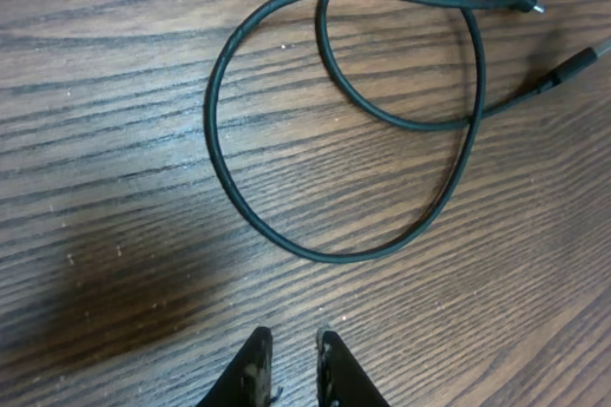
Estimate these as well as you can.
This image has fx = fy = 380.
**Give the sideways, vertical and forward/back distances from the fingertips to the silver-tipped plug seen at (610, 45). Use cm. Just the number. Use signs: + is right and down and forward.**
[+14.9, -6.4, +12.8]

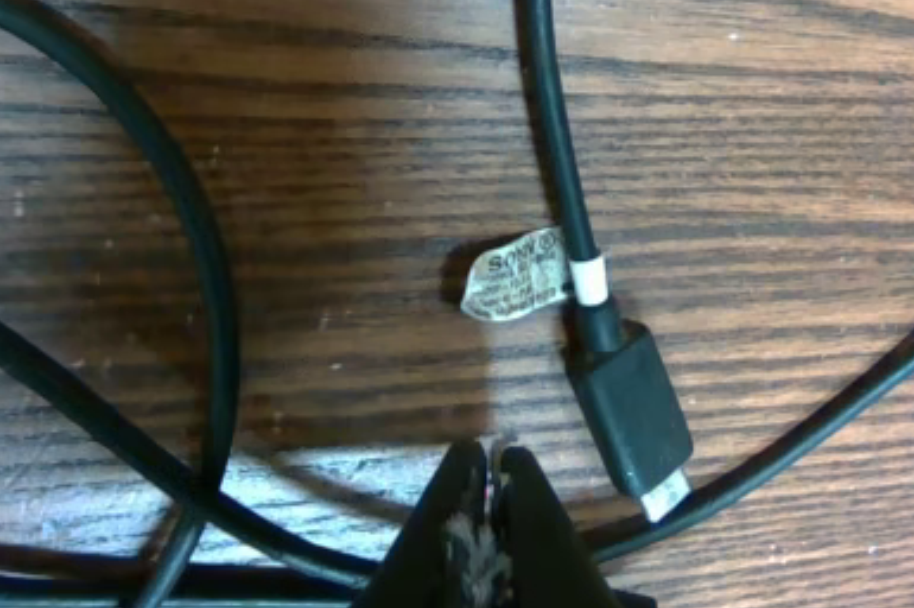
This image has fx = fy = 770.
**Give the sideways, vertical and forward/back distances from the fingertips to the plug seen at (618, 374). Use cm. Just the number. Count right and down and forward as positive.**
[+1.6, -1.0, +0.9]

